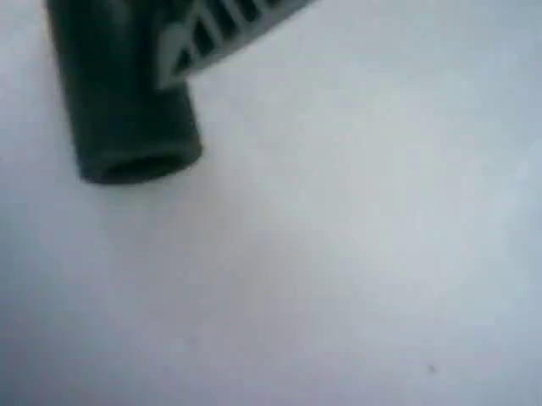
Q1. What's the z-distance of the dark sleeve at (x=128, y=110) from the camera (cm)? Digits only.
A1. 9.9

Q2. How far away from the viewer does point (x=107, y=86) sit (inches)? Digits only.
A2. 3.8

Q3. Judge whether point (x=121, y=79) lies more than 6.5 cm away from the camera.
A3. Yes

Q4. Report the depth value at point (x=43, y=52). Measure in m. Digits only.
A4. 0.139

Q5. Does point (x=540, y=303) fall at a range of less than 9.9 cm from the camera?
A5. No

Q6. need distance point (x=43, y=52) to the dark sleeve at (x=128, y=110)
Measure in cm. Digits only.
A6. 6.7

